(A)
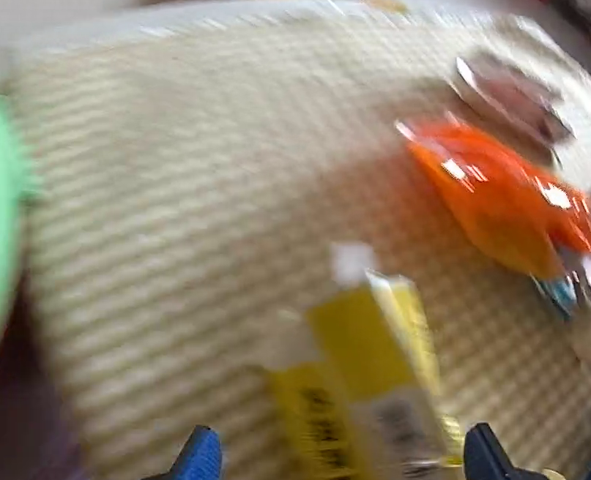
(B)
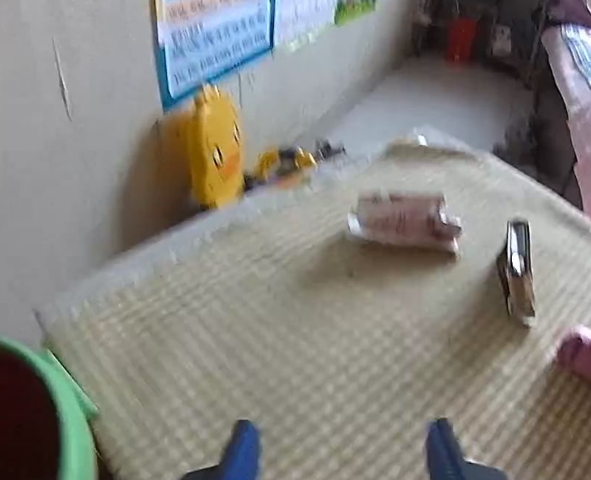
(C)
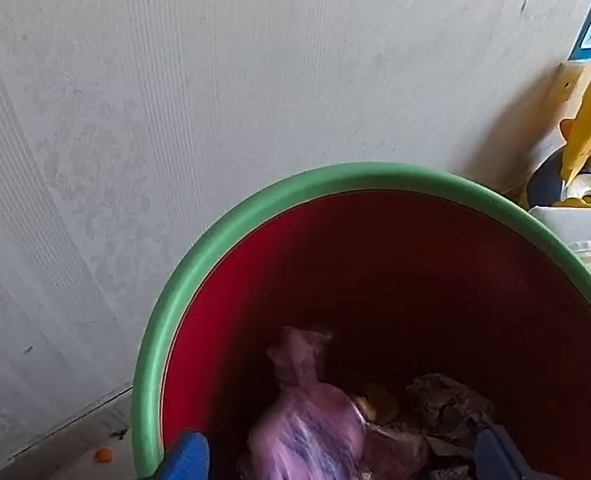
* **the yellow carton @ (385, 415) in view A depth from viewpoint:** 130 mm
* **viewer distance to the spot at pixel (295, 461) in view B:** 252 mm
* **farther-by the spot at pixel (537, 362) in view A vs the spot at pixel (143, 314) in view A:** 39 mm
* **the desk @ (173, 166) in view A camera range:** 199 mm
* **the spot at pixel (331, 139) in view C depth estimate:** 445 mm
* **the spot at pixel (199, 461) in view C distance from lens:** 103 mm
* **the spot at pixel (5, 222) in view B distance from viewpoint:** 501 mm
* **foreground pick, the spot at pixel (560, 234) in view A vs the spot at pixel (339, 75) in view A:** The spot at pixel (560, 234) in view A
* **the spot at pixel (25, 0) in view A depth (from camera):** 382 mm
